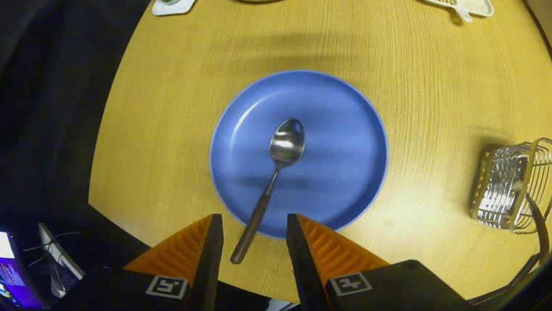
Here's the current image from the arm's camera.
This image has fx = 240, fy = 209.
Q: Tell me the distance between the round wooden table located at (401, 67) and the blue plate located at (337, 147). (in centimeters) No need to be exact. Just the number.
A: 14
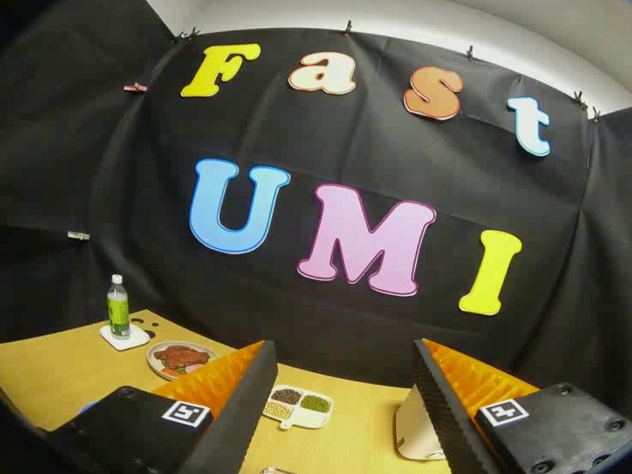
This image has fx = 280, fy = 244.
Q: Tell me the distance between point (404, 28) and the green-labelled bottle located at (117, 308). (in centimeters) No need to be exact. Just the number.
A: 157
